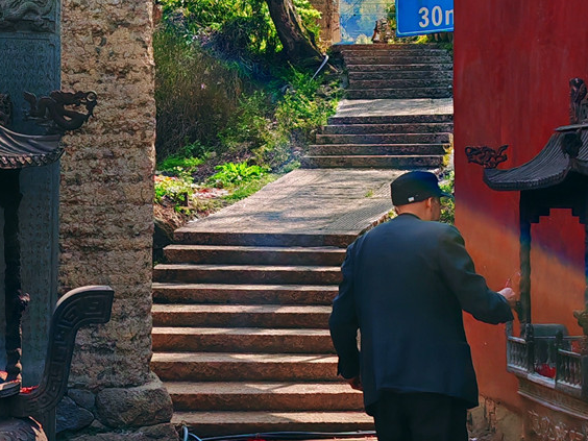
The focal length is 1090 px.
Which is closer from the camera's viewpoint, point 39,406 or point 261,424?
point 39,406

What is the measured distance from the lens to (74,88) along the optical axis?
5364 mm

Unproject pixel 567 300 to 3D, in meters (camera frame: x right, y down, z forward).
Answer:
(1.54, 0.45, 6.47)

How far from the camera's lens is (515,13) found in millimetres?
7124

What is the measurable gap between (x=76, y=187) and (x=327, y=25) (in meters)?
19.7

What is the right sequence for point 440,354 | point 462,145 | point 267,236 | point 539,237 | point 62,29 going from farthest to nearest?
point 267,236, point 462,145, point 539,237, point 62,29, point 440,354

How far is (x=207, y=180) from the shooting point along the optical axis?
46.9ft

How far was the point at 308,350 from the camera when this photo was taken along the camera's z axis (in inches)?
349

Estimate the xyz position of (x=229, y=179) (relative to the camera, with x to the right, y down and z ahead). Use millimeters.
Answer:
(-840, -530, 14216)

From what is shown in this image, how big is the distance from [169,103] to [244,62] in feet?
10.1

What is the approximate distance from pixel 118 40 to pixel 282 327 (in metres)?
4.27

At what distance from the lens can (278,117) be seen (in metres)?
16.5

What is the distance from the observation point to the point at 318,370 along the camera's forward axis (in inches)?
335

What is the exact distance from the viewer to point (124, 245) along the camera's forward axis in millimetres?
5470

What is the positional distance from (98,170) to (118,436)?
134 cm

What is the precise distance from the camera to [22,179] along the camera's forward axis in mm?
5206

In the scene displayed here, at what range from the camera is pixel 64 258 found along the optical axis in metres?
5.40

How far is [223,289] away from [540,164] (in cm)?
463

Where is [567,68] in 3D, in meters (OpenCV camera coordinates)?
(1.54, -0.87, 6.40)

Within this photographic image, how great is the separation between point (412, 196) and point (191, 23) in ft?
48.1

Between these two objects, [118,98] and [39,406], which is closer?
[39,406]

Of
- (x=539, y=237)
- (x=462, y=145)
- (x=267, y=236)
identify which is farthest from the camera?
(x=267, y=236)

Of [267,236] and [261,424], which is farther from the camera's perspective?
[267,236]
